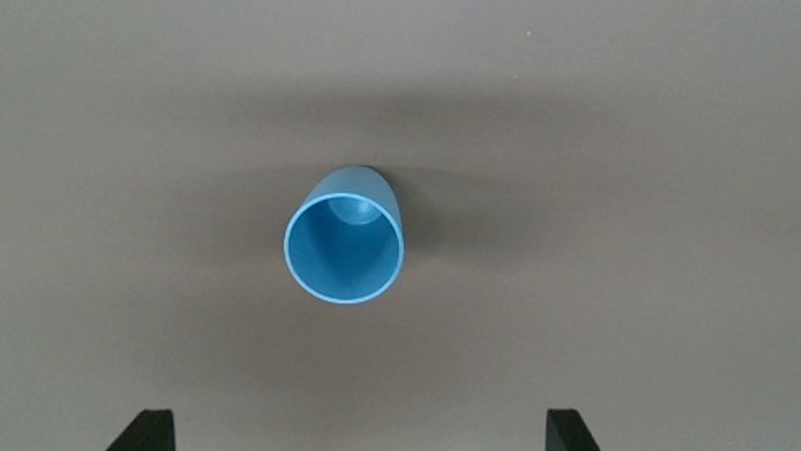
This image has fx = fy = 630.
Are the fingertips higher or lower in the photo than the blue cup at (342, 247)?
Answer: In the photo, the fingertips appear lower than the blue cup at (342, 247).
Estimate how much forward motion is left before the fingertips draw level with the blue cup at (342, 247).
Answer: Still 13.1 in.
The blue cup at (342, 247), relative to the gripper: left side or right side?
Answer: The answer is left.
